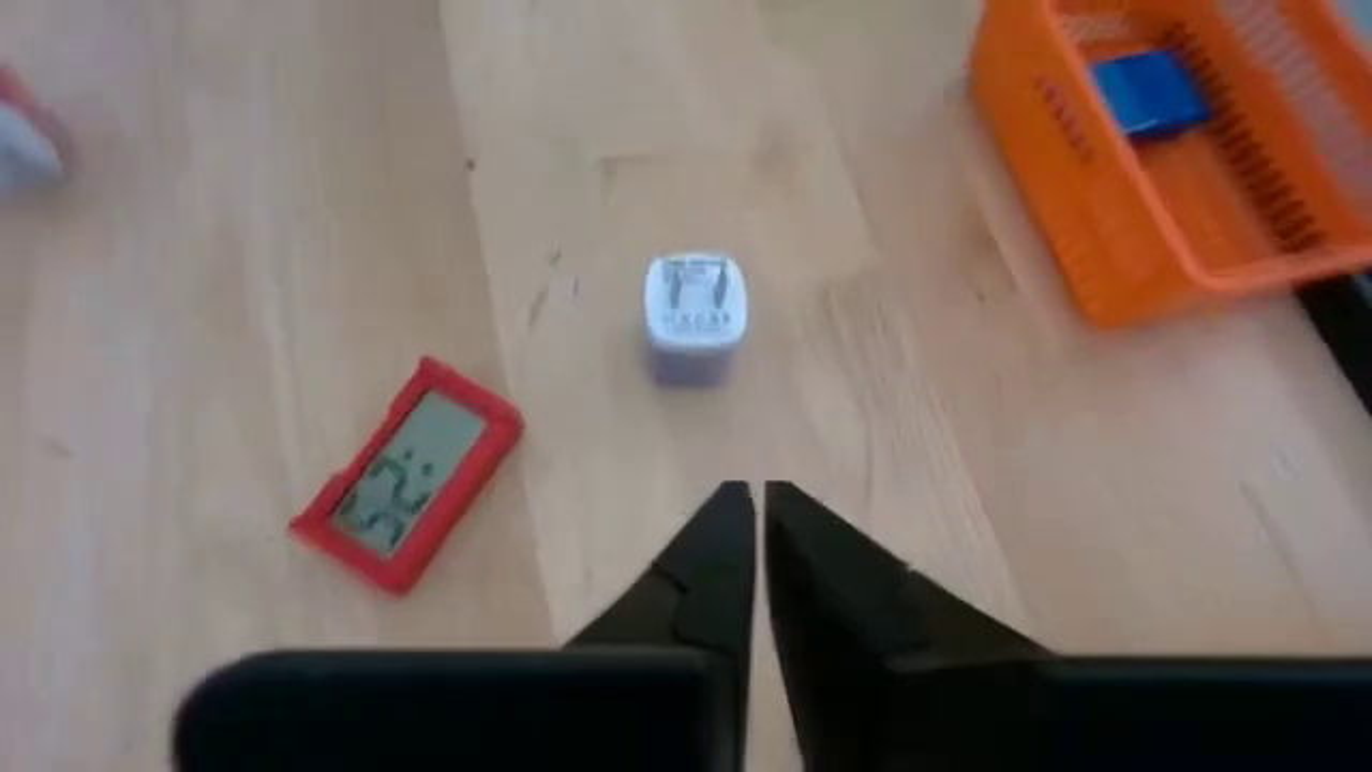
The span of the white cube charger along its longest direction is 4 centimetres.
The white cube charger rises 3 centimetres from the tabletop.
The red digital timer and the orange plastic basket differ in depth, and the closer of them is the red digital timer.
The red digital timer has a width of 3 centimetres.
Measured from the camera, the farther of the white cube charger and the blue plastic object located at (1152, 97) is the blue plastic object.
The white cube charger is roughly 3 centimetres across.
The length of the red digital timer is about 6 centimetres.
